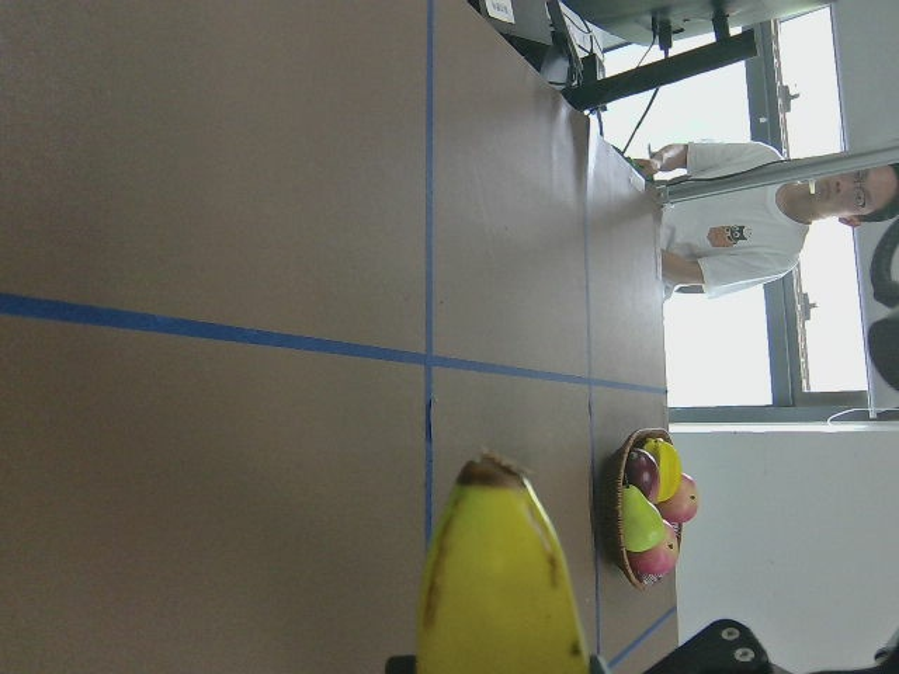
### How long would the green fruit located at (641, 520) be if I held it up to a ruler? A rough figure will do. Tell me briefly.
Estimated 8 centimetres.

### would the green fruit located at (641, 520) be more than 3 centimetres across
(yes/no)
yes

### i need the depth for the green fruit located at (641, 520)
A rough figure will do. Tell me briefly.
Around 88 centimetres.

